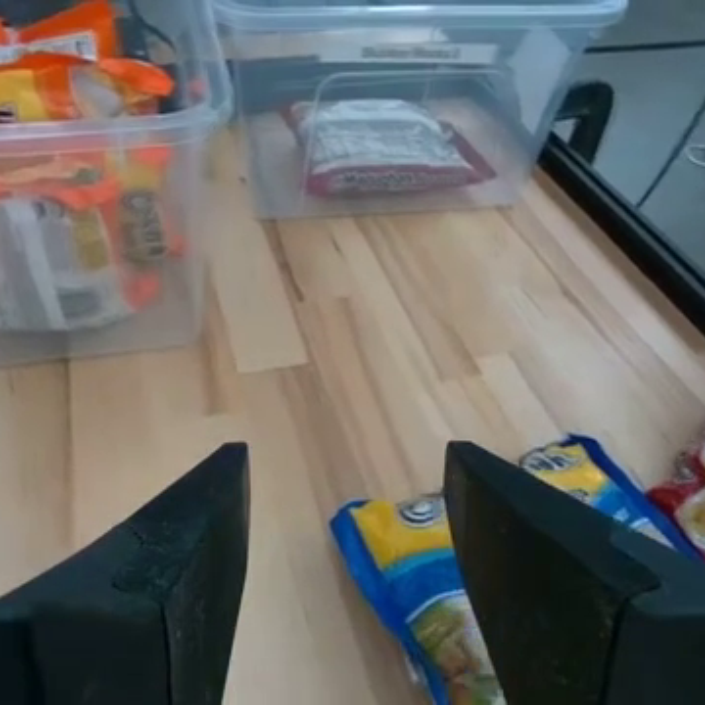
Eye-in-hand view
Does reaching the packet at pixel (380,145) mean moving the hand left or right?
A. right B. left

A. right

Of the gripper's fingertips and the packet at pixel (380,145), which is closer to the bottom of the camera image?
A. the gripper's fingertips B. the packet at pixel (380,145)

A. the gripper's fingertips

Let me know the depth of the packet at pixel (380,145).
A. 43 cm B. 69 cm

A. 43 cm

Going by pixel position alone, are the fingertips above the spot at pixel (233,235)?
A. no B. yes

A. no

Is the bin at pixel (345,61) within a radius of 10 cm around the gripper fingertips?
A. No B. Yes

A. No

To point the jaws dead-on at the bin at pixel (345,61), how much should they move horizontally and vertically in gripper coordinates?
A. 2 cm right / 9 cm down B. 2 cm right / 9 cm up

B. 2 cm right / 9 cm up

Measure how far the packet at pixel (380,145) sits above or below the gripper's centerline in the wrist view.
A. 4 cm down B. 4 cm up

B. 4 cm up

